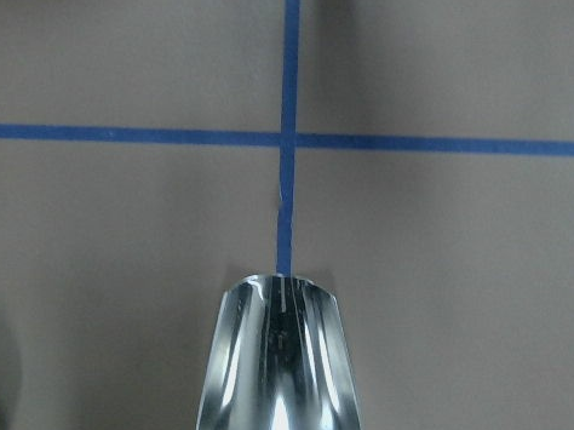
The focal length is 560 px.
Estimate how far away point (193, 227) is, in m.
0.370
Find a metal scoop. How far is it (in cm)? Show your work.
Location: (279, 428)
Edge pixels: (201, 402), (356, 402)
Size in the image = 356 − 201 = 155 px
Physical size ≈ 9.4 cm
Distance = focal length × physical size / size in the image = 560 × 9.4 / 155 = 34.0 cm
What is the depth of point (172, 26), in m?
0.380
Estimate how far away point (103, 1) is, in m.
0.382
